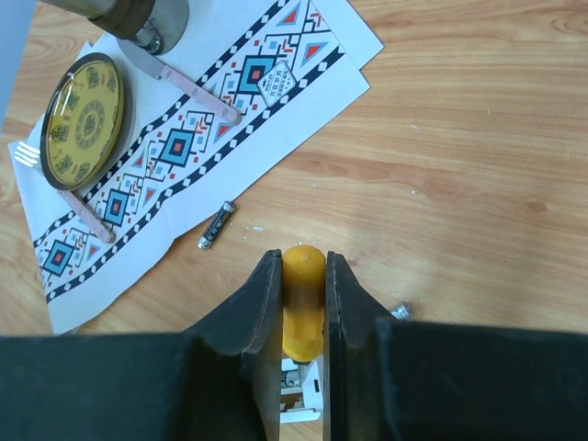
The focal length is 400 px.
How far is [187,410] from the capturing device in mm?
41

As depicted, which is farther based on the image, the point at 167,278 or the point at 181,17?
the point at 181,17

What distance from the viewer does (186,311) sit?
12.41 inches

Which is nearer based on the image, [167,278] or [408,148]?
[408,148]

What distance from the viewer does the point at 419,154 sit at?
23.1 centimetres

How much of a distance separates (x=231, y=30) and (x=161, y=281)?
0.730 ft

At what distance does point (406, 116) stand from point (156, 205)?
0.733ft

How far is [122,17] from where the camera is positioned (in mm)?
335

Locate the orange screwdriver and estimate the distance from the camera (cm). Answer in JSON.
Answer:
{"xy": [303, 308], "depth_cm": 13.0}

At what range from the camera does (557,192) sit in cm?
19.0

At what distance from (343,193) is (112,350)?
0.227 meters

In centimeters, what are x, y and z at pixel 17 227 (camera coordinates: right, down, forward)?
(-34.9, 0.9, 50.2)

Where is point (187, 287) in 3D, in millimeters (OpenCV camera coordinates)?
(-85, 53, 319)

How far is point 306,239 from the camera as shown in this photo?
0.264m

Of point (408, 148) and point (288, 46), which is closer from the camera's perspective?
point (408, 148)

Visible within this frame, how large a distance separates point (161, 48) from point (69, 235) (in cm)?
21.7

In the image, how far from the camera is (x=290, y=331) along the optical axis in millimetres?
134

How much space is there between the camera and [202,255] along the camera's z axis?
316 millimetres
